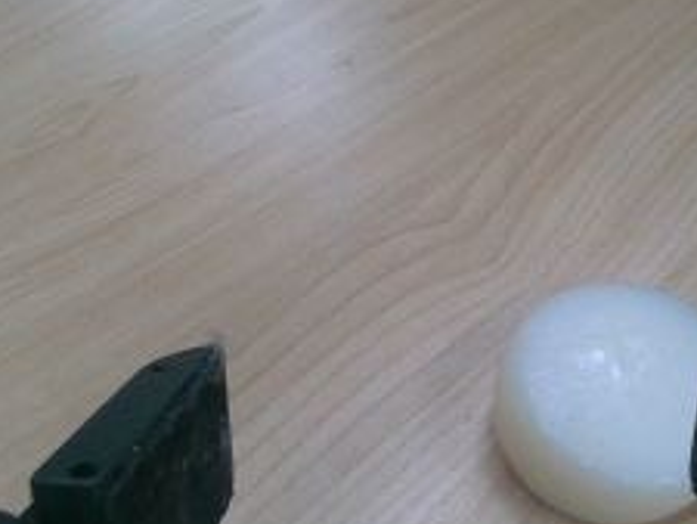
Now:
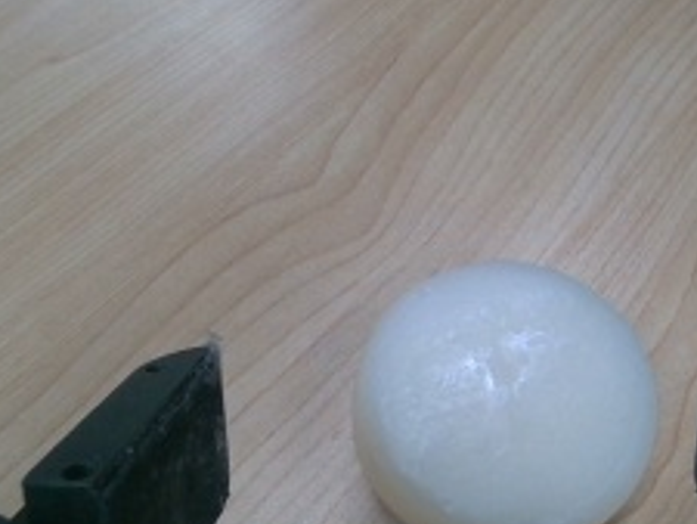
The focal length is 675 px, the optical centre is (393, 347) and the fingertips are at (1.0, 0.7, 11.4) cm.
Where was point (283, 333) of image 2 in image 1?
[425, 335]
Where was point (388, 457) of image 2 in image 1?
[533, 421]
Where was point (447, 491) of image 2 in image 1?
[581, 449]
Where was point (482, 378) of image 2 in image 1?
[609, 367]
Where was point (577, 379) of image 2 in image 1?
[686, 374]
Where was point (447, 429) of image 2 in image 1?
[582, 402]
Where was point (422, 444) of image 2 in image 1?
[562, 413]
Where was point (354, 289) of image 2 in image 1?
[484, 305]
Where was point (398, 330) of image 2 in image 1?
[540, 326]
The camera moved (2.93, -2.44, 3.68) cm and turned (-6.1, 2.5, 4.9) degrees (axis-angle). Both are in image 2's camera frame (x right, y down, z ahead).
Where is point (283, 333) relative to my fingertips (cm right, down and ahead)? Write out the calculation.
In image 1: (425, 335)
Lens distortion: small
Without the rotation = (425, 335) rotated by (6.1, -2.5, -4.9) degrees = (391, 261)
Shift in x = 391 - 283 = 108 px
Pixels from centre = 391 - 393 = -2 px
Depth = (focal length × move right - pixels from centre × move ahead) / shift = (675 × 2.93 - (-2) × 3.68) / 108 = (1977.75 - (-7.36)) / 108 = 1985.11 / 108 = 18.4 cm
Right of the camera = (x - centre x) × depth / focal length = (283 - 393) × 18.4 / 675 = -3.0 cm
Down from the camera = (y - centre y) × depth / focal length = (333 - 347) × 18.4 / 675 = -0.4 cm
From the fingertips = (right, down, depth) - fingertips = (-3.0, -0.4, 18.4) - (1.0, 0.7, 11.4) = (-4.0, -1.1, 7.0) cm
If I closed now, would that point be between the fingertips? no
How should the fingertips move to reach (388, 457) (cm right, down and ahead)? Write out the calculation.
In image 1: (533, 421)
Lens distortion: small
Without the rotation = (533, 421) rotated by (6.1, -2.5, -4.9) degrees = (505, 338)
Shift in y = 338 - 457 = -119 px
Pixels from centre = 338 - 347 = -9 px
Depth = (focal length × move down - pixels from centre × move ahead) / shift = (675 × (-2.44) - (-9) × 3.68) / (-119) = (-1647 - (-33.12)) / (-119) = -1613.88 / (-119) = 13.6 cm
Right of the camera = (x - centre x) × depth / focal length = (388 - 393) × 13.6 / 675 = -0.1 cm
Down from the camera = (y - centre y) × depth / focal length = (457 - 347) × 13.6 / 675 = 2.2 cm
From the fingertips = (right, down, depth) - fingertips = (-0.1, 2.2, 13.6) - (1.0, 0.7, 11.4) = (-1.1, 1.5, 2.2) cm
If I closed now, would that point be between the fingertips? no
